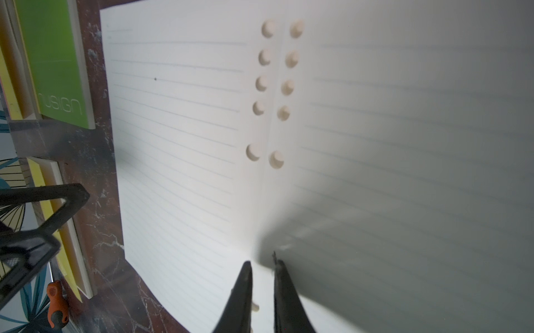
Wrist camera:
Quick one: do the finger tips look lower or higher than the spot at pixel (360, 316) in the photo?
Higher.

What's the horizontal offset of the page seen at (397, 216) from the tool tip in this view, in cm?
Right by 4.8 centimeters.

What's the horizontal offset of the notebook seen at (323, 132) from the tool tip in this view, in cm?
Right by 2.3 centimeters.

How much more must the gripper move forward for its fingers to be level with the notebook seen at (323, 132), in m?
0.007 meters.

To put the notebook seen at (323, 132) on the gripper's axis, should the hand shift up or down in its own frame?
Up.

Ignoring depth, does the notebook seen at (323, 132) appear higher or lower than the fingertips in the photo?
Higher.

